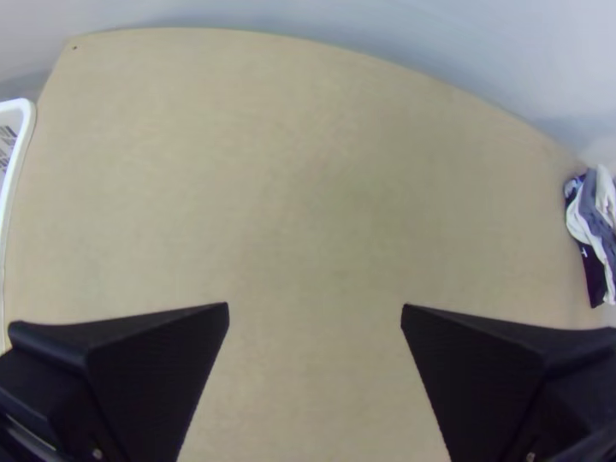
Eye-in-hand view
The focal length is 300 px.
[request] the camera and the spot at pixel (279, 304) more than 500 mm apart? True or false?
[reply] False.
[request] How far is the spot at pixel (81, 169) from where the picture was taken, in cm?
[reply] 25.6 cm.
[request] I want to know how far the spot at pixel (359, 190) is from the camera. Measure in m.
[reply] 0.330 m.
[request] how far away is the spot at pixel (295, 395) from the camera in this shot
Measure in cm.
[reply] 27.4 cm.
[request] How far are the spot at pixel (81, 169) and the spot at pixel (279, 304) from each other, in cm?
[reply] 27.0 cm.
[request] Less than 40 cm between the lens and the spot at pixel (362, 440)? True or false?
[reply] True.
